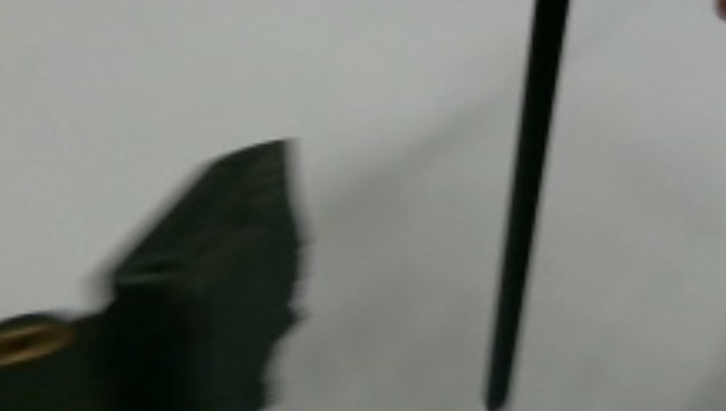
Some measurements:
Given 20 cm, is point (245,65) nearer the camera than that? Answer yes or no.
No

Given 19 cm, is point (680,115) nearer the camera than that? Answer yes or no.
No

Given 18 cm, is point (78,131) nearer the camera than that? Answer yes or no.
No

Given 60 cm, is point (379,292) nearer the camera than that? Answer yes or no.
Yes

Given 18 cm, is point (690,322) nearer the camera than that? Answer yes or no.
No

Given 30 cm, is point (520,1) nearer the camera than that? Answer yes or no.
No

